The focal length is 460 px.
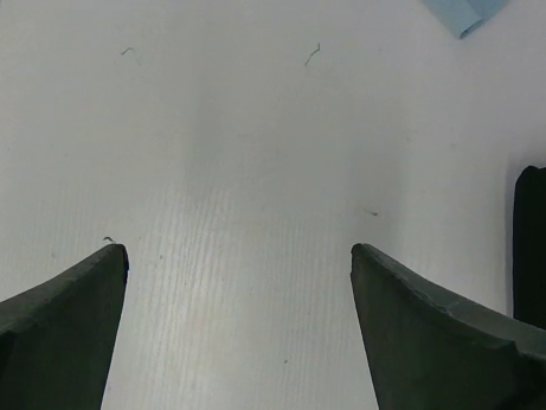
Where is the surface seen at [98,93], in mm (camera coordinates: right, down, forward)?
(-127, -82, 329)

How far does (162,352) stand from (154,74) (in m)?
0.193

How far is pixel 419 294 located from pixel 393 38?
234mm

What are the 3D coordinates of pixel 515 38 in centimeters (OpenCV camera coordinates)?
(14.5, -10.0, 28.3)

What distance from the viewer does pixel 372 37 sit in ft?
0.977

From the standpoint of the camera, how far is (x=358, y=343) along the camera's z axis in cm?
28.8

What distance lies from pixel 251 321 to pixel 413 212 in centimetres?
12.3

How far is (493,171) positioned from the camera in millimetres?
281

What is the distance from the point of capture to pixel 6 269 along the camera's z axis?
333 millimetres

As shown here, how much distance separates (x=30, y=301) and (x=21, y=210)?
0.279 meters

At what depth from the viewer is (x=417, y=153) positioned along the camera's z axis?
289mm

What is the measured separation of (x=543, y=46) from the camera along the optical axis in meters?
0.280

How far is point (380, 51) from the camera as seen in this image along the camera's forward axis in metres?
0.296

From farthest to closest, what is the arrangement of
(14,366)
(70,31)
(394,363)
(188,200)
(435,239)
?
1. (70,31)
2. (188,200)
3. (435,239)
4. (394,363)
5. (14,366)

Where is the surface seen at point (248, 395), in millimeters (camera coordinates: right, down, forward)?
(-16, 122, 297)

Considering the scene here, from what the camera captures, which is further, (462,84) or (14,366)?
(462,84)

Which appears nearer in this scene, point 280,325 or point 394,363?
point 394,363

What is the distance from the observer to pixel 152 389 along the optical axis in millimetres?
308

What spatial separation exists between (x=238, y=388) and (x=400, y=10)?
26.3 cm

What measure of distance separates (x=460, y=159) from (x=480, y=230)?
0.144ft

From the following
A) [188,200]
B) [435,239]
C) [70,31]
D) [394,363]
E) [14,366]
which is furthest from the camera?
[70,31]

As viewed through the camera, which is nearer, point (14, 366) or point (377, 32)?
point (14, 366)

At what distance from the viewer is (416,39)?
293mm
